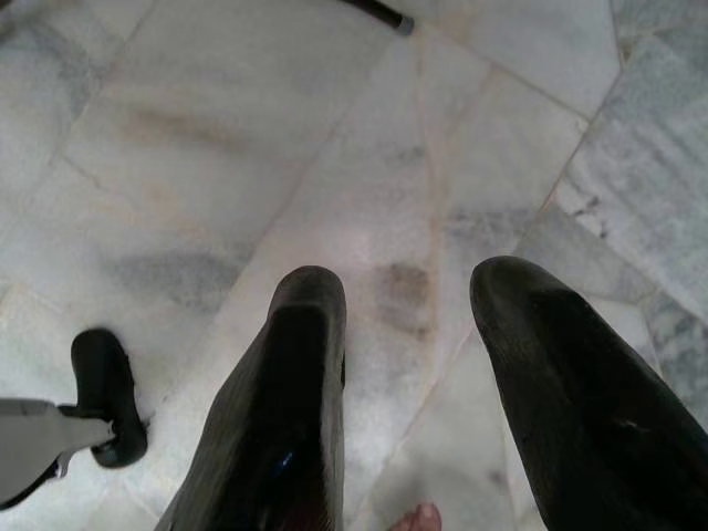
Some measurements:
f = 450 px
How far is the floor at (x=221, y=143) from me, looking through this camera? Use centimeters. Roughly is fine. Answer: 62
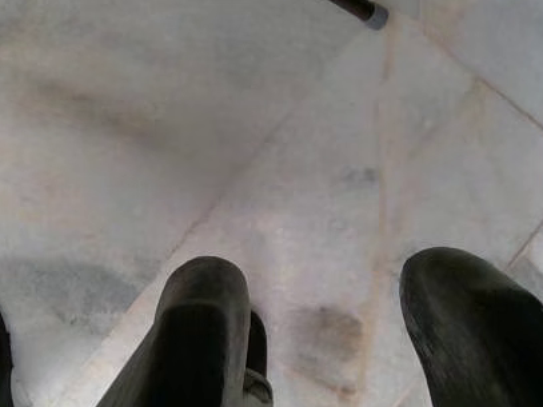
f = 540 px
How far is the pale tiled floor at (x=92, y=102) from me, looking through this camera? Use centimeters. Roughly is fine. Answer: 62
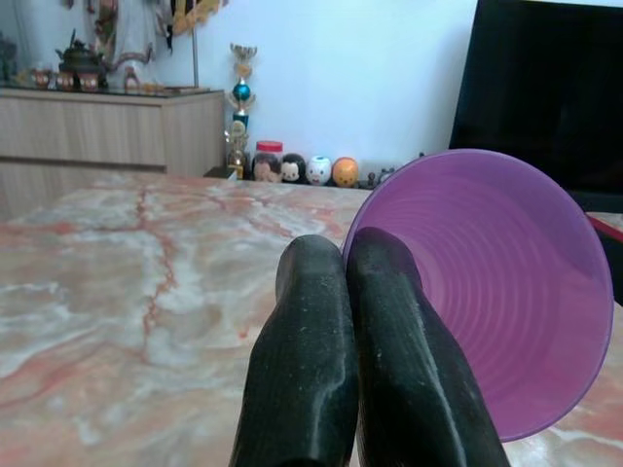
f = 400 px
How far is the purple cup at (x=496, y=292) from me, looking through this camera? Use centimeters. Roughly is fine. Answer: 14
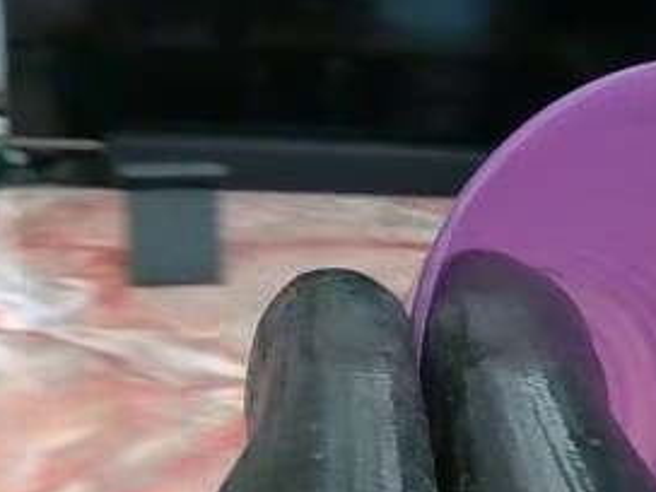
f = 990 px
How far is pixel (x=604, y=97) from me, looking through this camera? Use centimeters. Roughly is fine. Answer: 11
